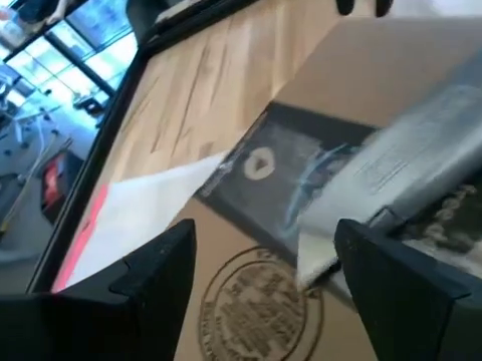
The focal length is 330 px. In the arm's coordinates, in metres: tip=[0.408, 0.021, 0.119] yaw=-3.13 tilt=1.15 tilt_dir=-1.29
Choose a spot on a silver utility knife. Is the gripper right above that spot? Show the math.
Silver utility knife: at (450, 131)
Going straight down, the gripper lands at: (294, 267)
Offset right in the picture ≈ 0.067 m
Offset up in the picture ≈ 0.030 m
Picture right, in the arm's axes = (cos(yaw), sin(yaw)) = (cos(-3.13), sin(-3.13)) = (-1.000, -0.012)
Picture up, in the arm's axes = (-sin(yaw), cos(yaw)) = (0.012, -1.000)
Move = offset right × picture right + offset up × picture up = 0.067 × (-1.000, -0.012) + 0.030 × (0.012, -1.000) = (-0.067, -0.031) m
Goal = tip + move = (0.408, 0.021) + (-0.067, -0.031) = (0.341, -0.010) m
Distance to move = √((-0.067)² + (-0.031)²) = 0.074 m
Lined up (within 0.02 m)? 0.074 ≥ 0.02, so no
